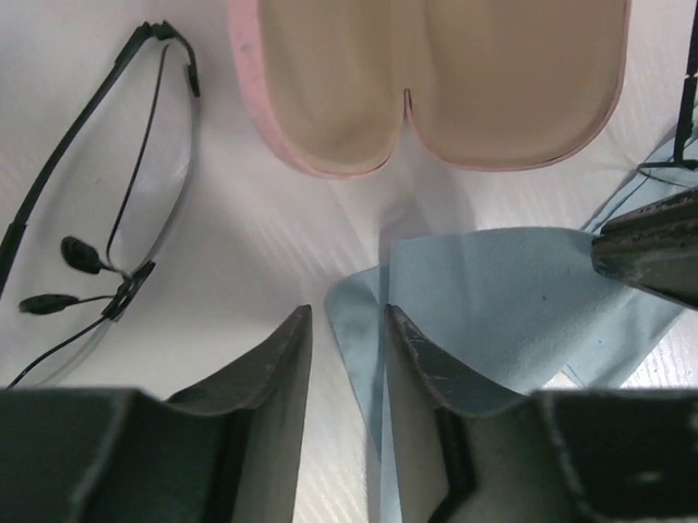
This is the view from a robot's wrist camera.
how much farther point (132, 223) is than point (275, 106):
0.039 metres
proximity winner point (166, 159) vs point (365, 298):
point (166, 159)
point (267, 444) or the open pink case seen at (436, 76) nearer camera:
point (267, 444)
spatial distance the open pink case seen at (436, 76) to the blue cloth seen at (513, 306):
0.078 metres
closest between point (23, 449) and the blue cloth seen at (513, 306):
point (23, 449)
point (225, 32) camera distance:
0.127 metres
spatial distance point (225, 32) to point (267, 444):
0.118 metres
